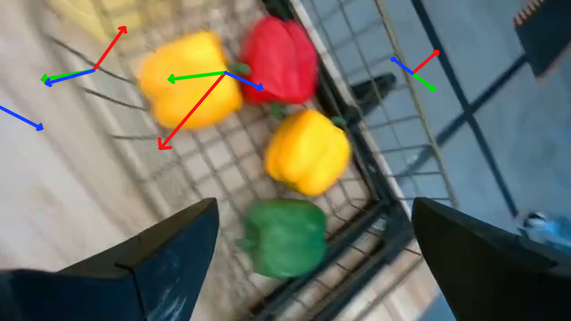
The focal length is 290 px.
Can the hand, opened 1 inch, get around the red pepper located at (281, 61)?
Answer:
No.
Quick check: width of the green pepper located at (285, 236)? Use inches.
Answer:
3.2
